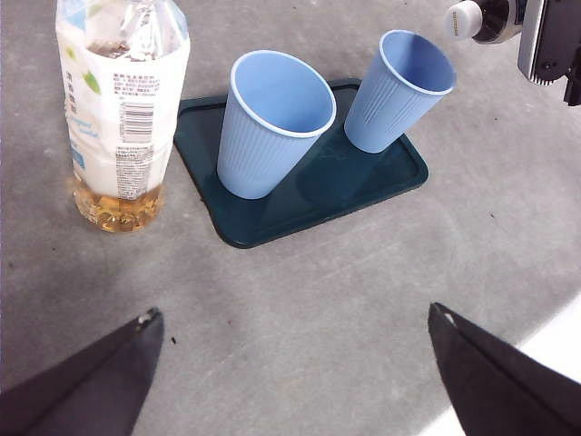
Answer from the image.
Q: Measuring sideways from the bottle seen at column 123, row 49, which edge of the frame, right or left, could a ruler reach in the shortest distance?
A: left
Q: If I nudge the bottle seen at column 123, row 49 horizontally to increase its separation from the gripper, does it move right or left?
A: left
